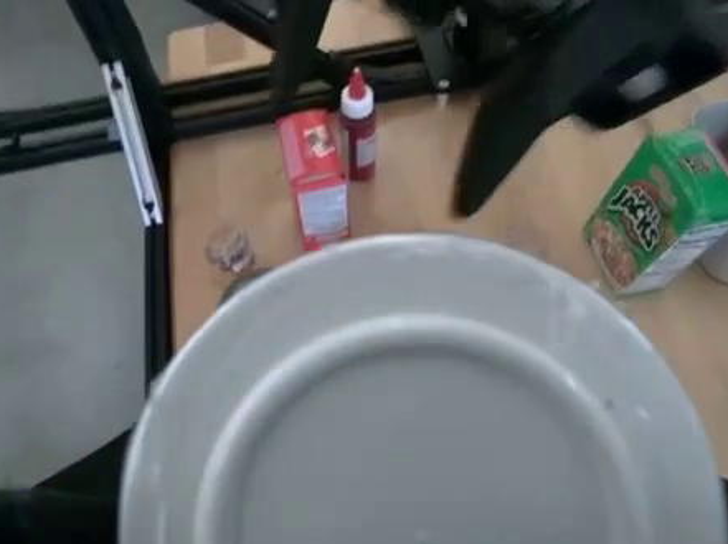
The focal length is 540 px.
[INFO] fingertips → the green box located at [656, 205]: 37 cm
